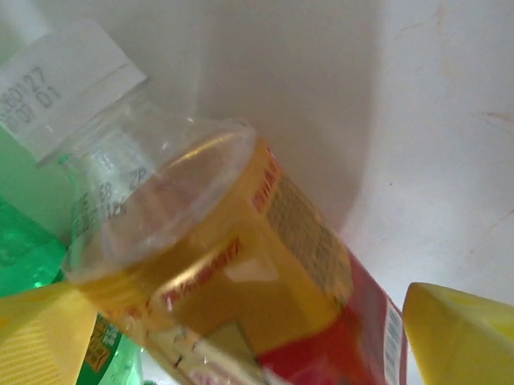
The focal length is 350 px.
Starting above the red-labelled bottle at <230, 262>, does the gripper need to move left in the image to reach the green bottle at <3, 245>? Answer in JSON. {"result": "yes"}
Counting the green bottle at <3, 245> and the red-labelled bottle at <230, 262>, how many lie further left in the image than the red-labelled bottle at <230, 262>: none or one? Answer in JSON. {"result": "one"}
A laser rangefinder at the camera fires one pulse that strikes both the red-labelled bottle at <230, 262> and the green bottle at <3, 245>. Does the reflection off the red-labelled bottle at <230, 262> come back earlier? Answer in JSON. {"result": "yes"}
